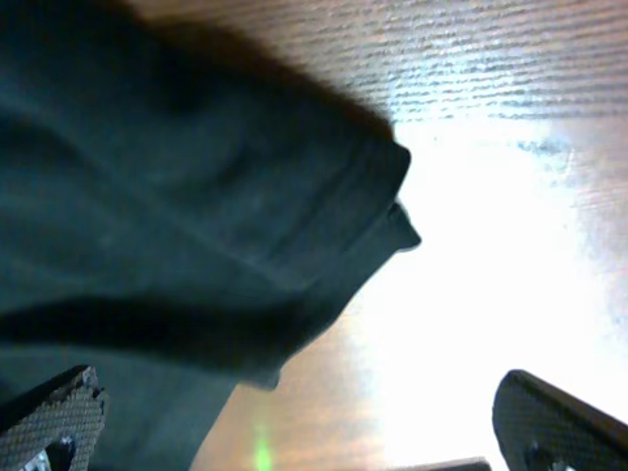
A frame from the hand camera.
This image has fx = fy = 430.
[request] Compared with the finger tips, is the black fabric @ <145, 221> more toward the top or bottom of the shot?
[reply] top
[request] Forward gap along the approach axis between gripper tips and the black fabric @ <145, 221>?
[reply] around 7.3 cm
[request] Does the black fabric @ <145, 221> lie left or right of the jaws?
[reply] left
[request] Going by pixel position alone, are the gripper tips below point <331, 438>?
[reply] no
